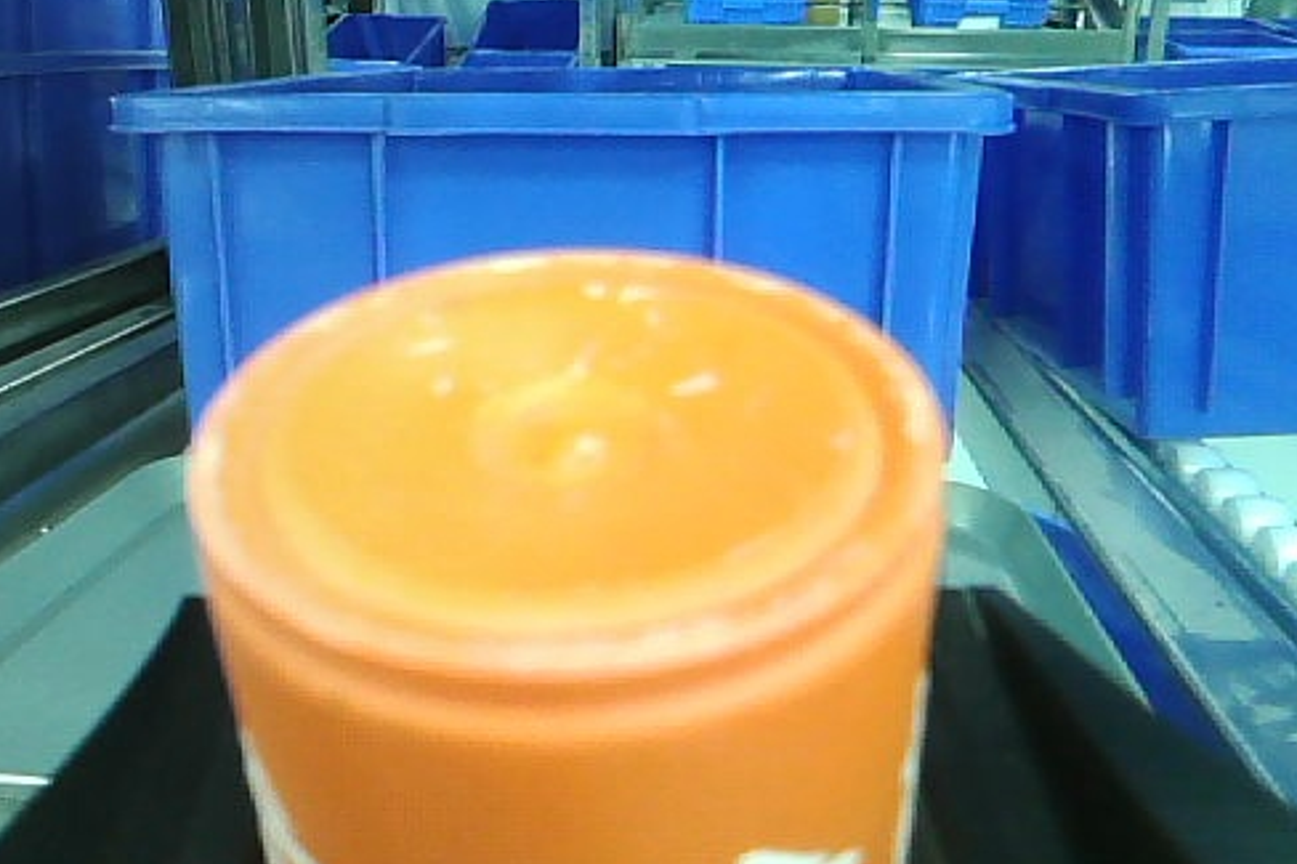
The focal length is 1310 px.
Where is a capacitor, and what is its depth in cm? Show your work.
Position in the image: (570, 527)
Edge pixels: (213, 626), (934, 626)
Size in pixels = 934 - 213 = 721 px
Actual size: about 4.2 cm
Distance from the camera = focal length * actual size / size in pixels = 1310 * 4.2 / 721 = 7.6 cm
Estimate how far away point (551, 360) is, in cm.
8.8
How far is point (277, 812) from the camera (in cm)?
7.7
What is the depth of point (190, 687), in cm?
9.6
